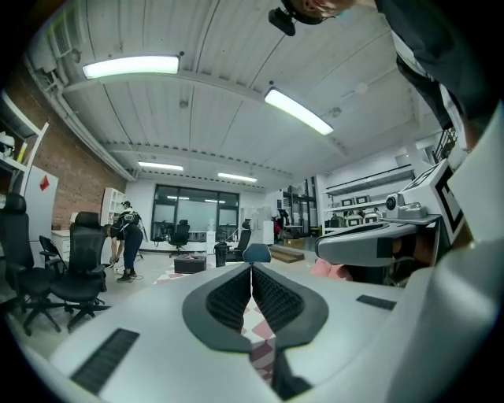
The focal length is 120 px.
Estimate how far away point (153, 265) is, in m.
2.381
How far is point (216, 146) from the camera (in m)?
2.651
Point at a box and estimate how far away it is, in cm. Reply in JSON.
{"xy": [190, 264], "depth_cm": 68.7}
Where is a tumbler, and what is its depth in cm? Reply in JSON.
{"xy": [220, 254], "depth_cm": 80.4}
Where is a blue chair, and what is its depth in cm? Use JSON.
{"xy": [256, 254], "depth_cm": 180.3}
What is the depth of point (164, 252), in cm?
365.5
